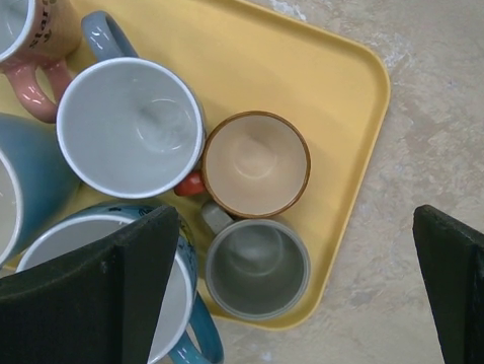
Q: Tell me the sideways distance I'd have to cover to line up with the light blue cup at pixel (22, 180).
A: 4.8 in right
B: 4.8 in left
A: B
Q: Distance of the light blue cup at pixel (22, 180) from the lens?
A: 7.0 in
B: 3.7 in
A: A
